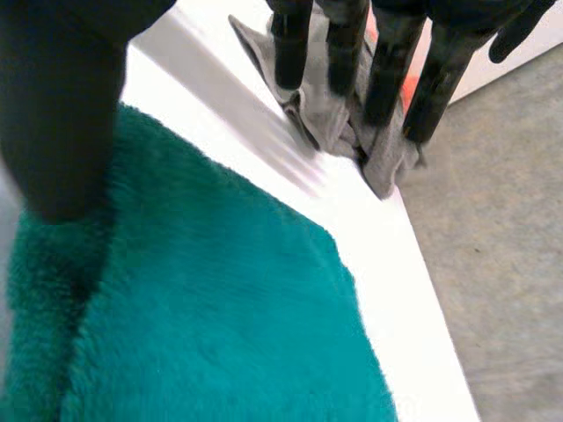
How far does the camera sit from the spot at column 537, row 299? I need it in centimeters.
56.5 cm
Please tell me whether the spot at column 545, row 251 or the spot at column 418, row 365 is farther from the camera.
the spot at column 545, row 251
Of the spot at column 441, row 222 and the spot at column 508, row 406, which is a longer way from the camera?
the spot at column 441, row 222
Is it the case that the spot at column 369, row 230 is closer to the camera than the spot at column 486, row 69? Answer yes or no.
yes
